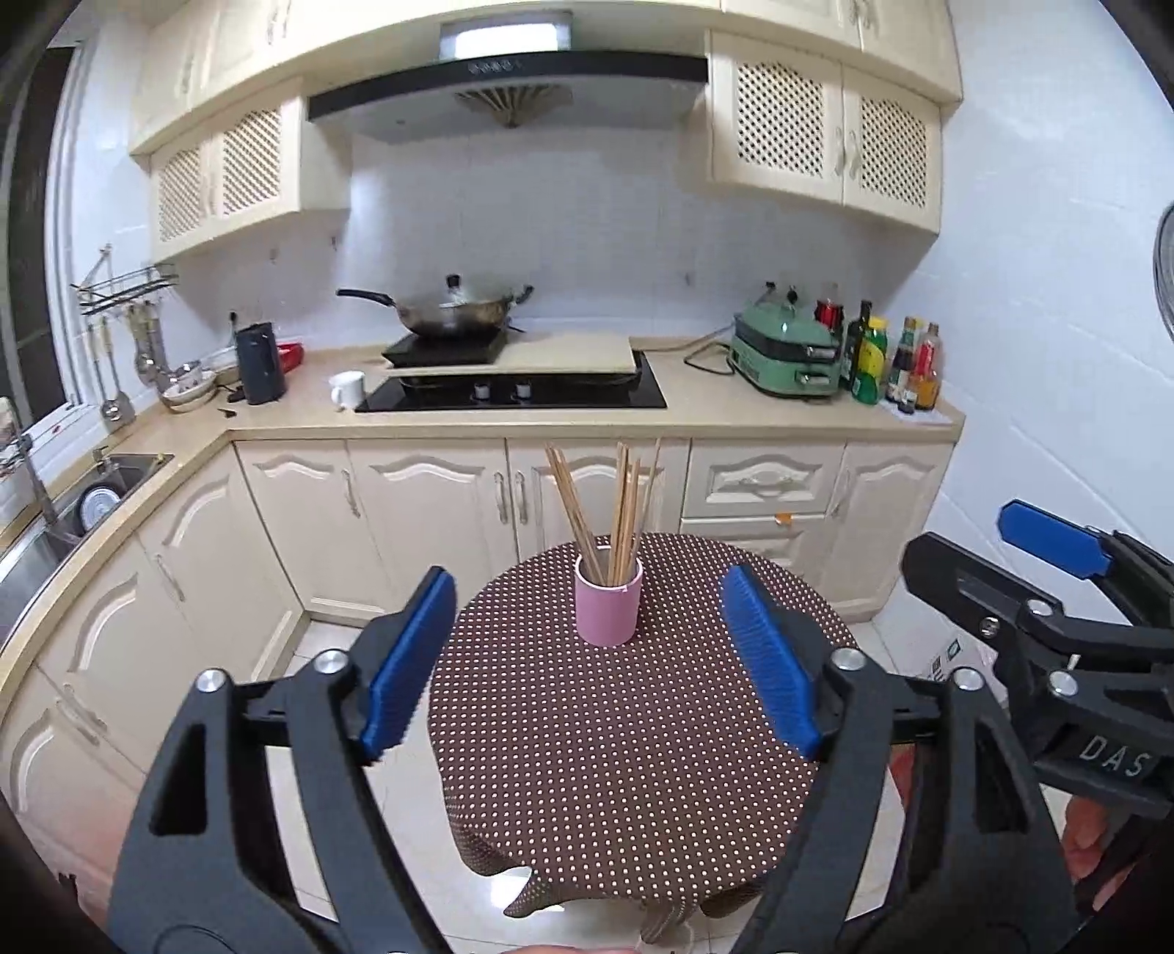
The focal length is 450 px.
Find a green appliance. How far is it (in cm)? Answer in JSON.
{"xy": [780, 349], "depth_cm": 99.6}
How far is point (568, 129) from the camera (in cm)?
107.8
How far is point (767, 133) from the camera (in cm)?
82.4
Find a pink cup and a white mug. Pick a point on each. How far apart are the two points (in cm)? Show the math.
Pink cup: at (605, 610), depth ~ 49.7 cm
White mug: at (348, 389), depth ~ 96.9 cm
Gap in the image plane ~ 68.2 cm
Depth gap = 96.9 - 49.7 = 47.2 cm
Straight-line distance = sqrt(gap in the image plane**2 + depth gap**2) = sqrt(68.2**2 + 47.2**2) = 82.9 cm
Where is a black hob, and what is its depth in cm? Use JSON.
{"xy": [462, 392], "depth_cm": 105.5}
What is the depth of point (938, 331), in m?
0.979
